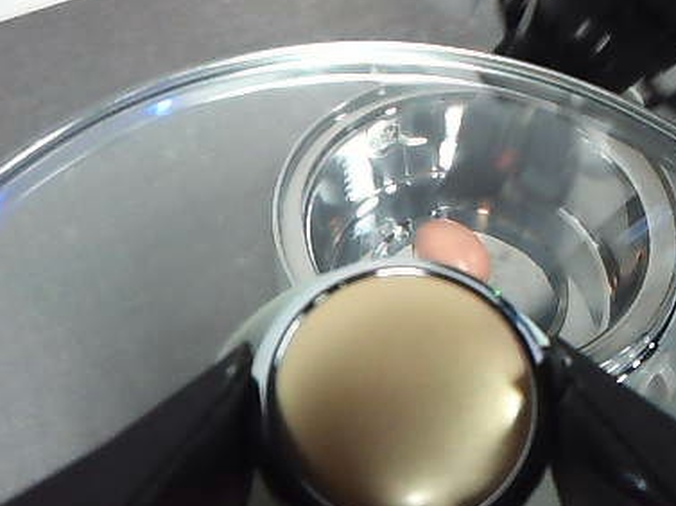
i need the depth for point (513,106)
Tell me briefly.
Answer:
Relative to the camera, point (513,106) sits at a depth of 23.8 centimeters.
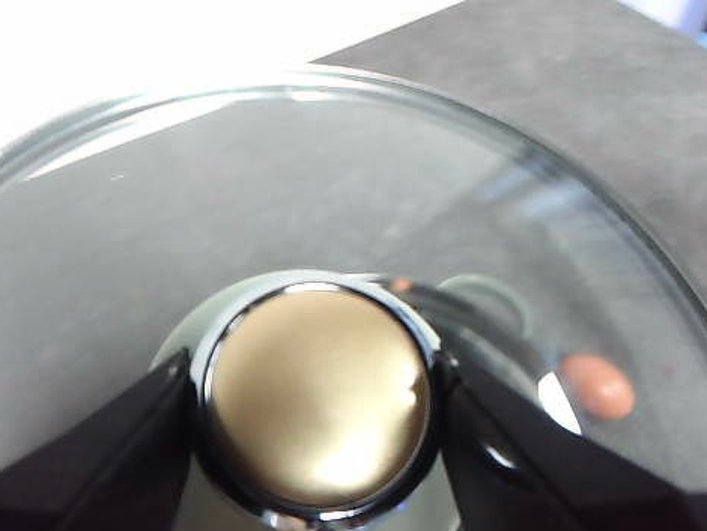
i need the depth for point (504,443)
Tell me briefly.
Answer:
Relative to the camera, point (504,443) sits at a depth of 9.4 centimeters.
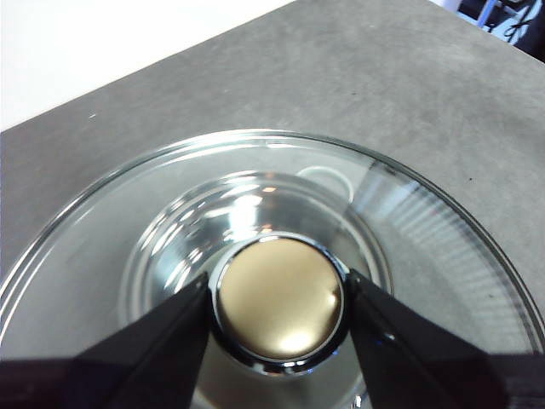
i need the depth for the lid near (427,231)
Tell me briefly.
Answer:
Relative to the camera, the lid near (427,231) sits at a depth of 22.3 centimeters.
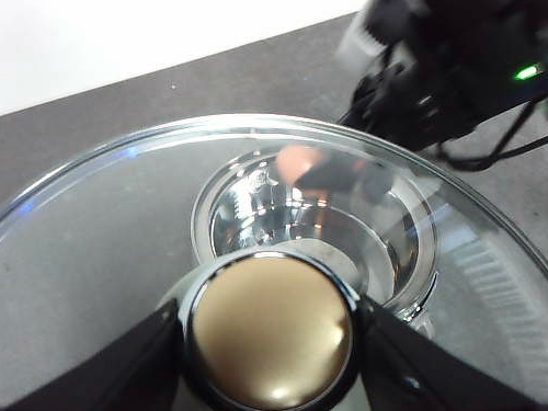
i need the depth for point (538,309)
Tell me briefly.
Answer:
Relative to the camera, point (538,309) sits at a depth of 20.5 centimeters.
